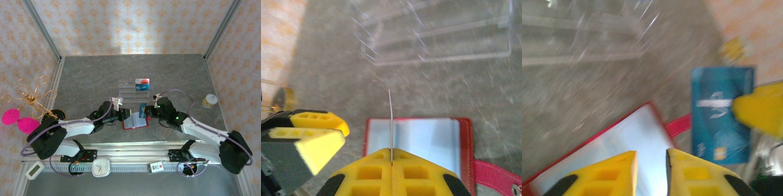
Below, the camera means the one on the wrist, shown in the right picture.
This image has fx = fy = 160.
### Is the target, the blue credit card at (714, 122), left or right of where the fingers are?
1. left 2. right
2

### Along the gripper's pointing direction, would the blue credit card at (714, 122) lie beyond a 3 centimetres advance?
1. Yes 2. No
1

